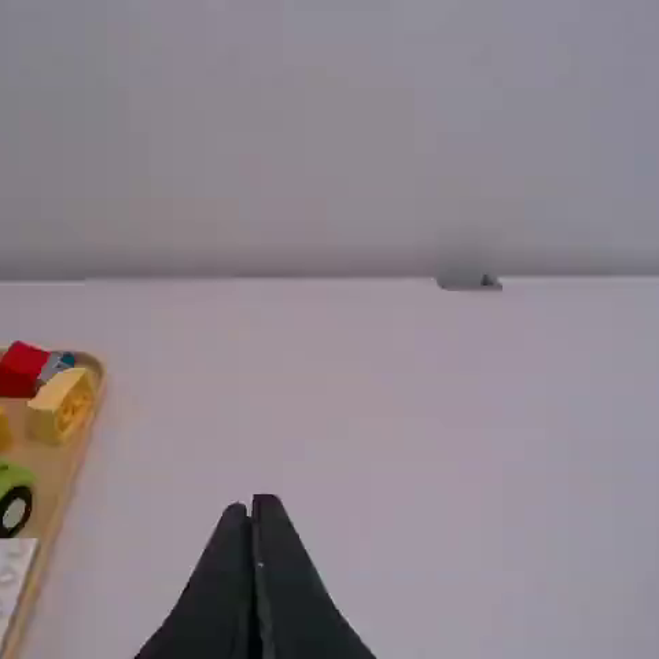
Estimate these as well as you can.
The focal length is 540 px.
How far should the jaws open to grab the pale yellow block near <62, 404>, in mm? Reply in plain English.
The pale yellow block near <62, 404> is approximately 37 mm in width.
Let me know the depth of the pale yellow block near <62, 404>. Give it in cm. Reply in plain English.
The pale yellow block near <62, 404> lies at roughly 35.2 cm from the camera.
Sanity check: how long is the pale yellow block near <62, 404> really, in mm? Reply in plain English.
At its longest, the pale yellow block near <62, 404> measures roughly 58 mm.
